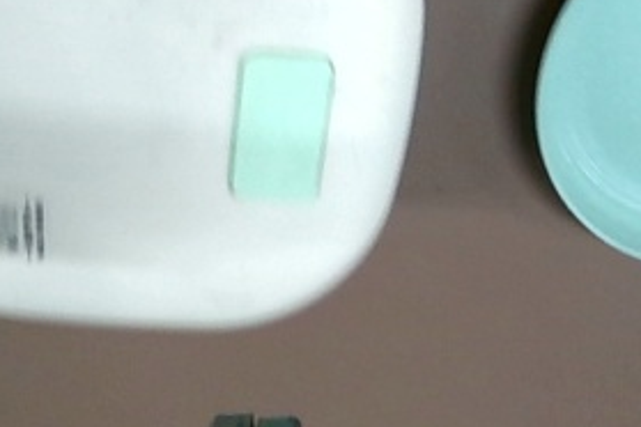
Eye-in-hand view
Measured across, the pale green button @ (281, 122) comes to 2.6 cm.
